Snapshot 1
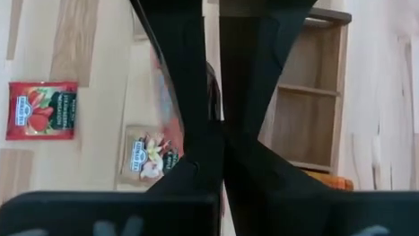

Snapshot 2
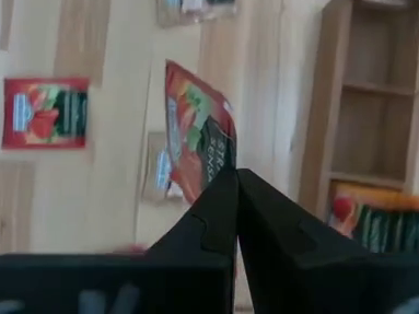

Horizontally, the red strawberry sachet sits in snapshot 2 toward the left.
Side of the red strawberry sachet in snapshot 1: left.
